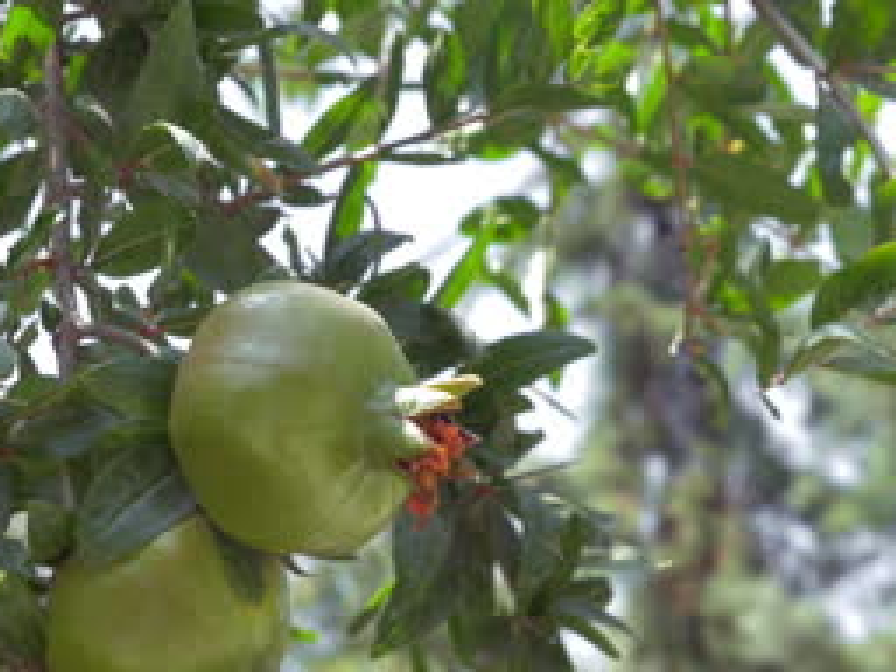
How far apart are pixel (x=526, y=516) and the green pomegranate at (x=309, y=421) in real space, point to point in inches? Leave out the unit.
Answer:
10.4
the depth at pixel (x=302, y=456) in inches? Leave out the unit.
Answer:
28.2
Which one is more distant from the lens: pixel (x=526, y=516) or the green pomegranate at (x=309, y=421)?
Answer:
pixel (x=526, y=516)
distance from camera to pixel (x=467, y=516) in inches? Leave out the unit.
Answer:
38.7
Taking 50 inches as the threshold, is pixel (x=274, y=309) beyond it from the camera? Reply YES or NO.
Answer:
NO.
